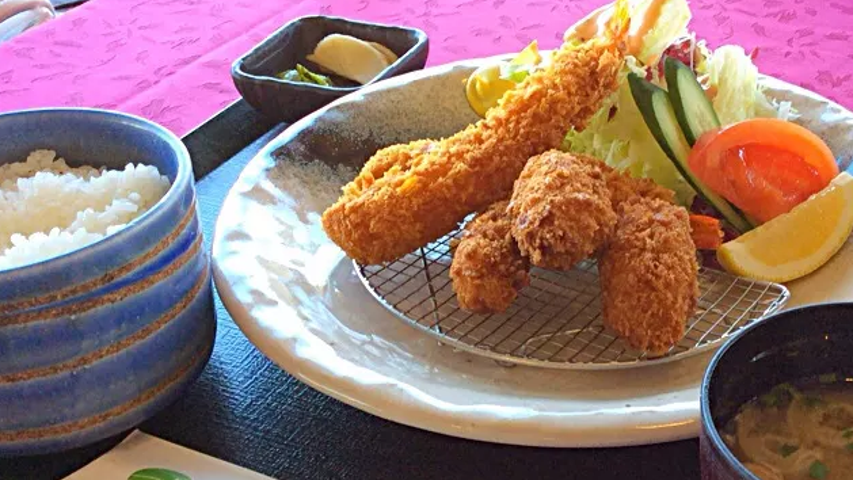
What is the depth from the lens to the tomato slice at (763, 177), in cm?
60.5
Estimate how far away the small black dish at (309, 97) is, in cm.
74.2
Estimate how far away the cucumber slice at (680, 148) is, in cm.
62.9
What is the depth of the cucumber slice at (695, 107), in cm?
63.9
